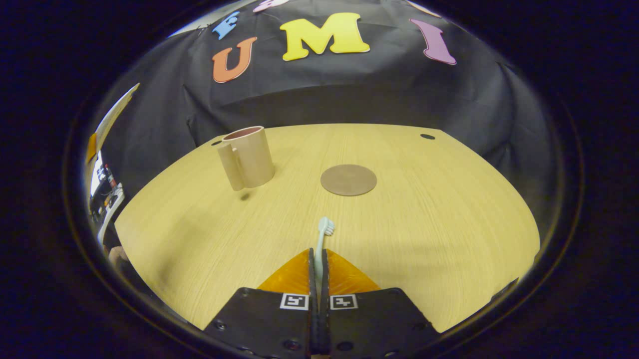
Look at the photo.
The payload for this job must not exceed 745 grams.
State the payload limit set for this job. The payload limit is 745 grams.
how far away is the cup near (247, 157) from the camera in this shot 0.230 m.
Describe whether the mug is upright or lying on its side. Standing upright
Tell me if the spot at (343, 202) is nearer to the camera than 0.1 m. No.
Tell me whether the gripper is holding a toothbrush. Yes, the gripper is holding a toothbrush.
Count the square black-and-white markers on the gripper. There are two square markers on the gripper.
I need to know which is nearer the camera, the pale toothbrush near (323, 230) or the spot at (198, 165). The pale toothbrush near (323, 230).
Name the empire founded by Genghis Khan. The Mongol Empire
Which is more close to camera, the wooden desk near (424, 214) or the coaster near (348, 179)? The wooden desk.
